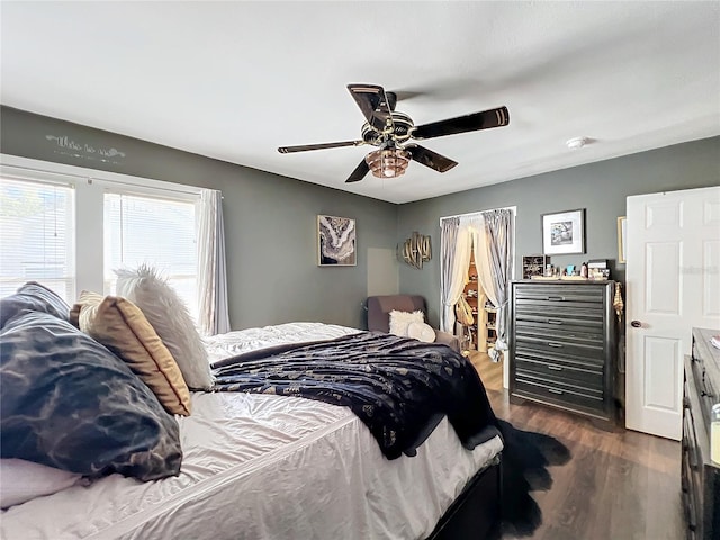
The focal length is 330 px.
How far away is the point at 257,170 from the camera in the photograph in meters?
3.60

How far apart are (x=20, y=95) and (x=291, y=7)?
1.97 meters

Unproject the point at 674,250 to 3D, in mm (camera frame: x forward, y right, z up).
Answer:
(2719, 2607, 163)

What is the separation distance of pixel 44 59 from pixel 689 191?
446 cm

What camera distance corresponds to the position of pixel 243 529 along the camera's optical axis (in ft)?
2.69

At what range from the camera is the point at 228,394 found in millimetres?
1346

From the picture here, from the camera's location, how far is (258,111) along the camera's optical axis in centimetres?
228

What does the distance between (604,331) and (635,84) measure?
1.97 metres

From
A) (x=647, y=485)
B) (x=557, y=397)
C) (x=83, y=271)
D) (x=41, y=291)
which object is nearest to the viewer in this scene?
(x=41, y=291)

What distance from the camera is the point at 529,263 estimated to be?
3789 mm

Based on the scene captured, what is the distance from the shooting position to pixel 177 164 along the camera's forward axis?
3.03 m

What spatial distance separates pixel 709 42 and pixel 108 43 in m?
2.94

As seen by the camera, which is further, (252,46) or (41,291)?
(252,46)

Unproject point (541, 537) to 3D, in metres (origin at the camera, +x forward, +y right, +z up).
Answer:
(1.70, 0.94, -1.39)

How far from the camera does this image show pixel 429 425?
1460 mm

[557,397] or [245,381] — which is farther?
[557,397]

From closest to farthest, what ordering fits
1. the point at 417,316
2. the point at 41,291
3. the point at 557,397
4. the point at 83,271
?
the point at 41,291
the point at 83,271
the point at 557,397
the point at 417,316

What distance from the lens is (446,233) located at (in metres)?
4.59

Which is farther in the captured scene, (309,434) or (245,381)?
(245,381)

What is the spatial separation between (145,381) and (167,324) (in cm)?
27

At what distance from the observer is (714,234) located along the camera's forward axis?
2.56 metres

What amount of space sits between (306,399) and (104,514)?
65 cm

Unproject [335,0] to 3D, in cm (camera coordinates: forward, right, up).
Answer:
(137, -10, 113)
